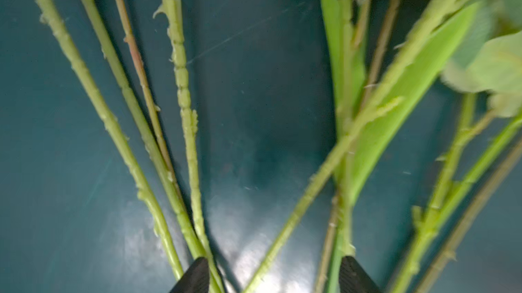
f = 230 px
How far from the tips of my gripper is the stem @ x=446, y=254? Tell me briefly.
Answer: It's 12.2 centimetres.
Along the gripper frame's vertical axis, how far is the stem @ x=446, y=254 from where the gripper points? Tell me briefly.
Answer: Move 3.8 centimetres down.
